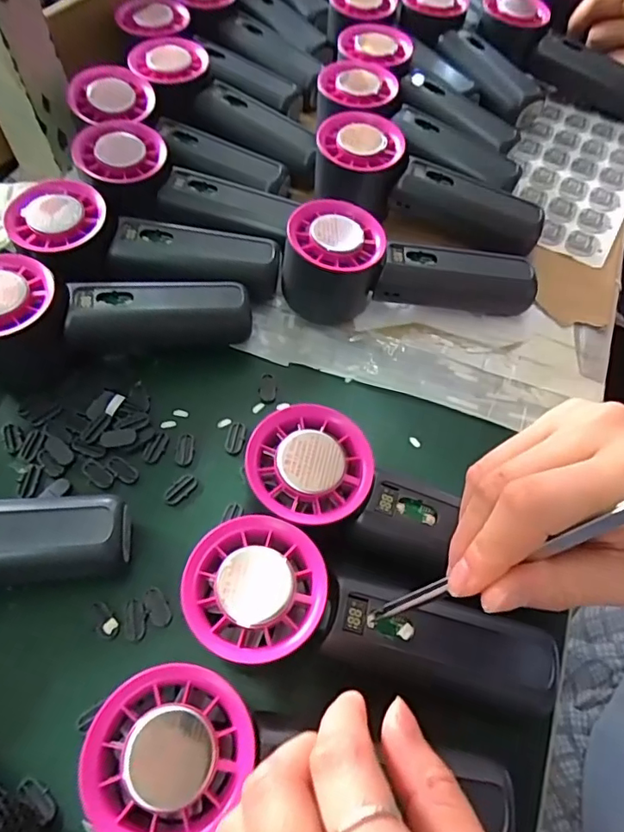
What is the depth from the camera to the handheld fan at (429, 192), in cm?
37.3
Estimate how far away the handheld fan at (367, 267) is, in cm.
34.0
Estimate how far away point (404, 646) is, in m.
0.208
